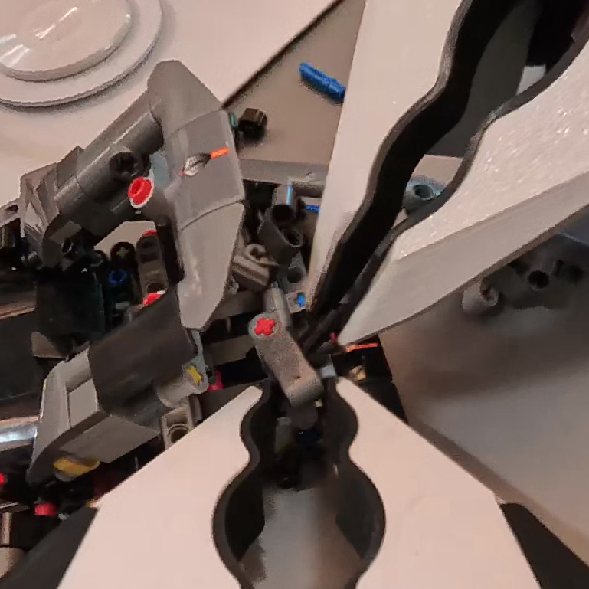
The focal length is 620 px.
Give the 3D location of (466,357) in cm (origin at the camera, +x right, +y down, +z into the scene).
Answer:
(5.2, 2.1, 18.7)

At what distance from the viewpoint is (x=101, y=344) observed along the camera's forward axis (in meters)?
0.121

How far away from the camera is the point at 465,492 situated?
0.092 meters

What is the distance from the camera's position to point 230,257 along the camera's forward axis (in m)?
0.112

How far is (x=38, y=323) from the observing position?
0.157 m

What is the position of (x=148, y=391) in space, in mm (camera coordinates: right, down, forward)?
(-28, 20, 119)

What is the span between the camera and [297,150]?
0.823 feet

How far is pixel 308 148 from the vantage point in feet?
0.823

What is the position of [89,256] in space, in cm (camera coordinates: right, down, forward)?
(-5.2, -0.7, 16.7)

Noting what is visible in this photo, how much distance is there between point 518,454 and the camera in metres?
0.166

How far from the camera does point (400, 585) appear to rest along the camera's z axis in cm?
7.3

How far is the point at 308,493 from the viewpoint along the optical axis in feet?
0.545
